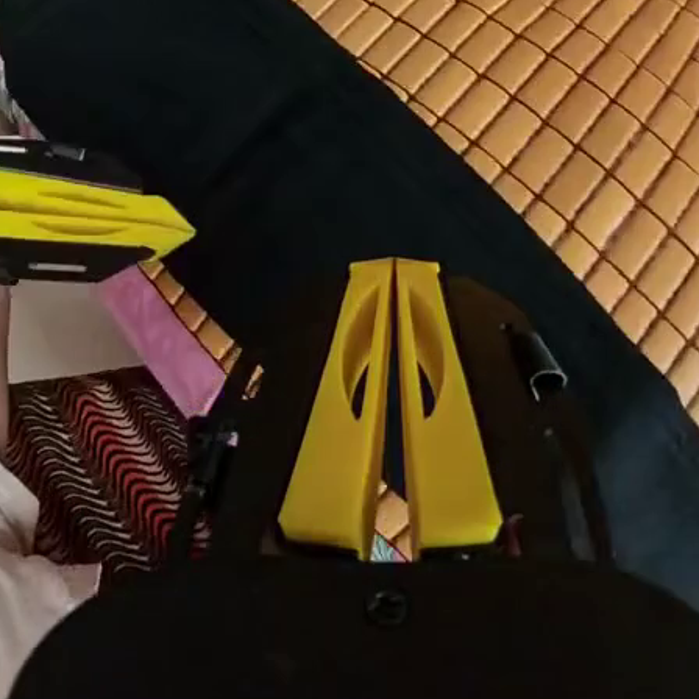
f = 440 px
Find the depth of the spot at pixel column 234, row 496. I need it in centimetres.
The camera is 6.9 cm from the spot at pixel column 234, row 496.
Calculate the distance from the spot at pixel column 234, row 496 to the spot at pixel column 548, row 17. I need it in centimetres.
Best guess: 26.6 cm.
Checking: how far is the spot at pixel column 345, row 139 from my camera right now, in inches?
7.8 in from the camera.
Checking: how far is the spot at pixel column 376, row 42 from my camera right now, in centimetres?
The depth is 20.3 cm.
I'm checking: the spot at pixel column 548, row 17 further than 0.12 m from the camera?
Yes.
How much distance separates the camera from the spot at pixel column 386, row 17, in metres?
Roughly 0.200 m from the viewpoint.
